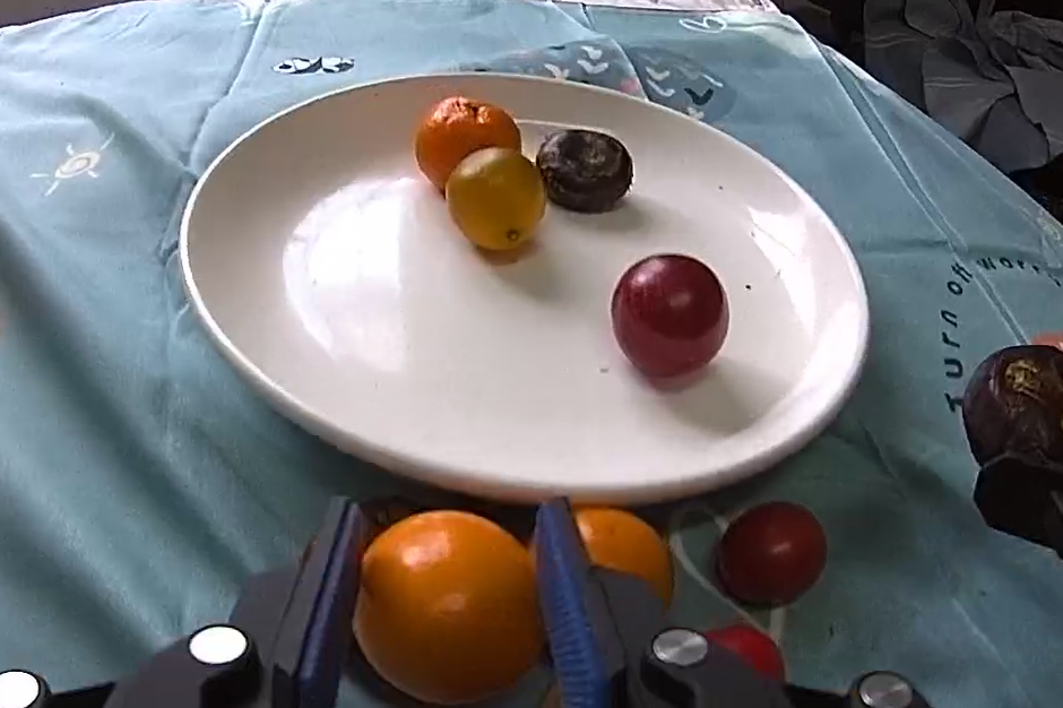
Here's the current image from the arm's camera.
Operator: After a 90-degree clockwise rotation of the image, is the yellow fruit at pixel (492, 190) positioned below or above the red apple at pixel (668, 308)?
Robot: above
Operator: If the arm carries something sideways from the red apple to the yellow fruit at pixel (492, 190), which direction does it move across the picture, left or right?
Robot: left
